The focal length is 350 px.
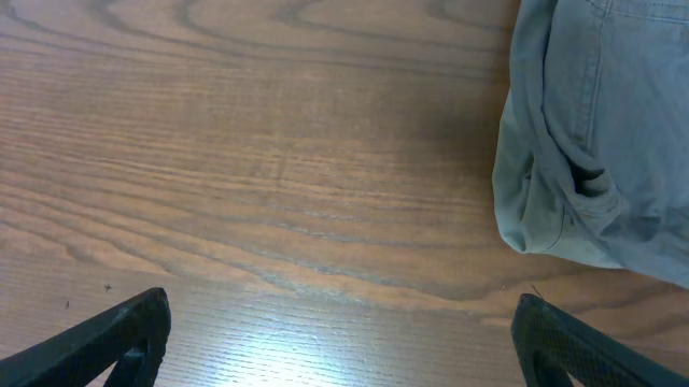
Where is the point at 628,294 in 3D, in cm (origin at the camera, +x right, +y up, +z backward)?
(20.3, -7.2, -24.5)

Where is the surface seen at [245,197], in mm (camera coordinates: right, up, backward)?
(-79, -5, -292)

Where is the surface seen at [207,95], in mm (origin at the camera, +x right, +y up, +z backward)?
(-121, 87, -314)

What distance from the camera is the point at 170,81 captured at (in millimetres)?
322

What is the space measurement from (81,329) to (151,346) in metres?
0.02

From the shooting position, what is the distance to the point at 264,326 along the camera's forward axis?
27.0 centimetres

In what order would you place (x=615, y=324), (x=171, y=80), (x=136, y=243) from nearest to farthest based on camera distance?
1. (x=615, y=324)
2. (x=136, y=243)
3. (x=171, y=80)

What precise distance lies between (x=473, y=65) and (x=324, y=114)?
131 mm

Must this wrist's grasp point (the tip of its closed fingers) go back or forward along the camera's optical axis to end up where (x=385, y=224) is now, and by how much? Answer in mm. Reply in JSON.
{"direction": "forward", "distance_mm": 180}

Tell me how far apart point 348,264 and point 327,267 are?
0.053ft

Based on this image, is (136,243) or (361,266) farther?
(136,243)

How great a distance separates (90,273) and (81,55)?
213mm

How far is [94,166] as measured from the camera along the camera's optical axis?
0.32m

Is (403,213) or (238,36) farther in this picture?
(238,36)

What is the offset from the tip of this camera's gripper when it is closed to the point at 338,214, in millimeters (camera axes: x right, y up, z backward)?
(-2, 17, -185)

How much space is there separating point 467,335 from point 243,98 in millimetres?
265

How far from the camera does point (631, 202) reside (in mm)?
207

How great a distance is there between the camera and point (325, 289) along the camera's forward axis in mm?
270

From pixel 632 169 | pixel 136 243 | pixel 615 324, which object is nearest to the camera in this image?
pixel 632 169

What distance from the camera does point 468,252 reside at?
10.35 inches

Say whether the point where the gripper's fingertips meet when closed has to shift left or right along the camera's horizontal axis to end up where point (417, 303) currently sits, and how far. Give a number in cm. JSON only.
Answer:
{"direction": "right", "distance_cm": 5.7}

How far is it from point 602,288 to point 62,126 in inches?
18.70

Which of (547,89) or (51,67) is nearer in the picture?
(547,89)

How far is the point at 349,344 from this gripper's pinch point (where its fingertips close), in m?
0.18

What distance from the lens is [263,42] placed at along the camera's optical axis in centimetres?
31.8

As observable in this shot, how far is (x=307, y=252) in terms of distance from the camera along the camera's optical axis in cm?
27.7

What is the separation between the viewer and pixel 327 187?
0.936 ft
